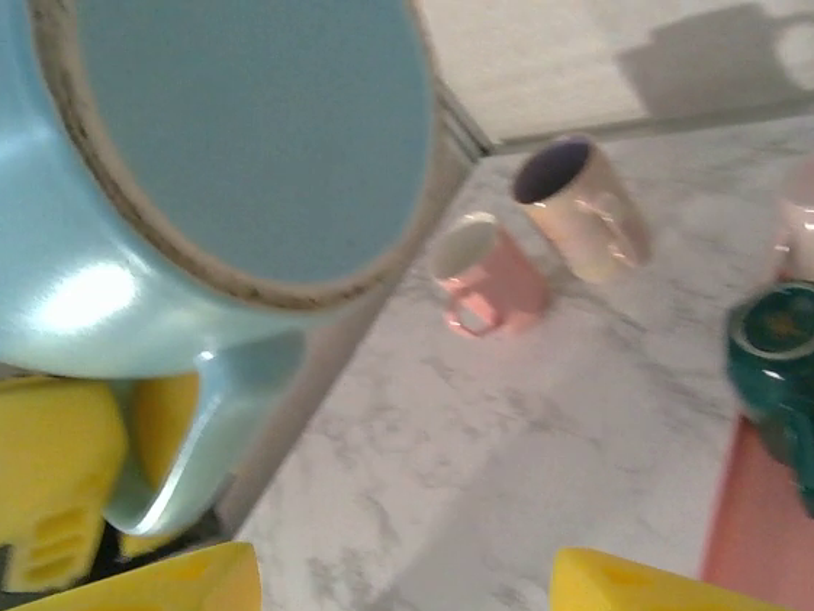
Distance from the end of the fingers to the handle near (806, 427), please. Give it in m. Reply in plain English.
The gap is 0.283 m.
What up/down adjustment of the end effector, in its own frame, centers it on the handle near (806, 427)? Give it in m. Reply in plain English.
In gripper coordinates, the vertical correction needed to align with the handle near (806, 427) is 0.083 m down.
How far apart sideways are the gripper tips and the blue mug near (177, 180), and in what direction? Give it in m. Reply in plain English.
About 0.023 m left, I think.
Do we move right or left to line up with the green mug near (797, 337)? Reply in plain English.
I'm going with right.
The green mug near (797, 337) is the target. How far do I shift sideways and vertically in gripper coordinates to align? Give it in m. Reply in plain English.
It's 0.199 m right and 0.041 m down in the gripper's frame.
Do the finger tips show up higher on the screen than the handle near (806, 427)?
No.
